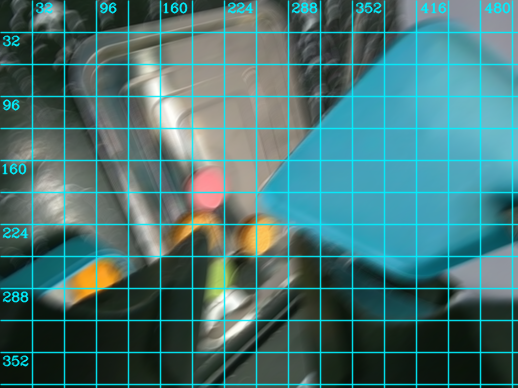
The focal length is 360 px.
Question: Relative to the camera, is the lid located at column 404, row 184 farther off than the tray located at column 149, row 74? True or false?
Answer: false

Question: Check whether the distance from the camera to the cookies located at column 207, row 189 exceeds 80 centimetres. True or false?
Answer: false

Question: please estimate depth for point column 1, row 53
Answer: 25.4 centimetres

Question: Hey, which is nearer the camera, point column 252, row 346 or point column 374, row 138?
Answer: point column 374, row 138

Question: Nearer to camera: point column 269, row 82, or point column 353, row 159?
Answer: point column 353, row 159

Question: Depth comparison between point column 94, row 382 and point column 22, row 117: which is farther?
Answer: point column 22, row 117

